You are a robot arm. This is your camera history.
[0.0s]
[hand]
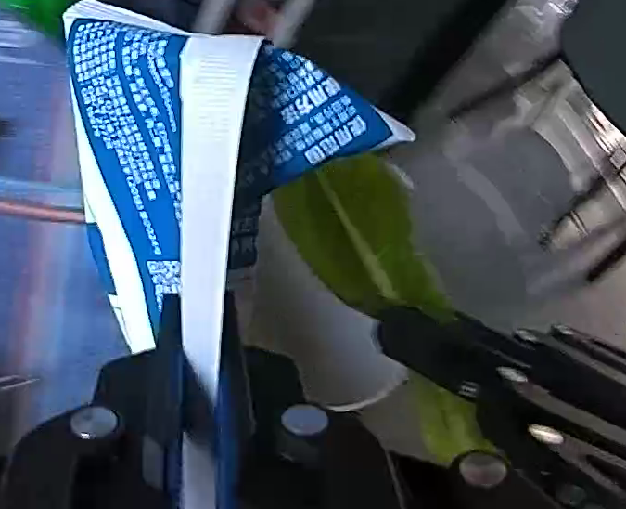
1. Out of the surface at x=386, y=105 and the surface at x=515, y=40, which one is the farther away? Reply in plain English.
The surface at x=515, y=40 is further.
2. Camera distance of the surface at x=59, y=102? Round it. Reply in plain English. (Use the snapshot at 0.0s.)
12 in from the camera.
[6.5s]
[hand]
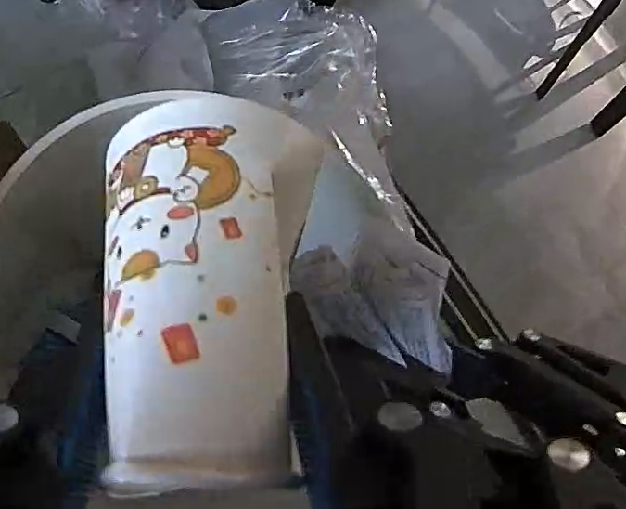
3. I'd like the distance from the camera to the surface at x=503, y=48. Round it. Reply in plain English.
The surface at x=503, y=48 sits about 53 in away.
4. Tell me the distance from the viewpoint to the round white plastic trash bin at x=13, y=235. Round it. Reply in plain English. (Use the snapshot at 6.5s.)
Maybe 8 in.
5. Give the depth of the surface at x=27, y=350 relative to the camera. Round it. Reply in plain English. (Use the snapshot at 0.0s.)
Approximately 9 in.
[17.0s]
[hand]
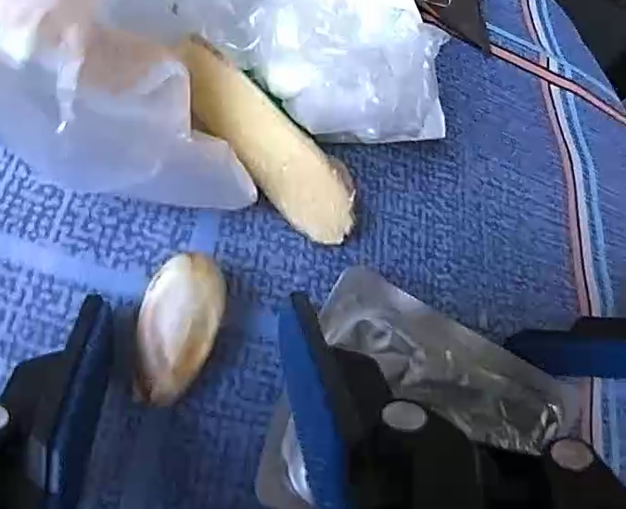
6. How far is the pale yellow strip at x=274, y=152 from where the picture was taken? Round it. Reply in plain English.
That's 6 in.
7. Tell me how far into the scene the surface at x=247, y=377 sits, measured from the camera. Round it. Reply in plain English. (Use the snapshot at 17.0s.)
About 5 in.
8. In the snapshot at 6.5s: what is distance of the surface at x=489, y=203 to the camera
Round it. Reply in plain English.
About 43 in from the camera.
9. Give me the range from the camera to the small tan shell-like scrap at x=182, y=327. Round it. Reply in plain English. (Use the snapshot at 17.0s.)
The small tan shell-like scrap at x=182, y=327 sits about 5 in away.
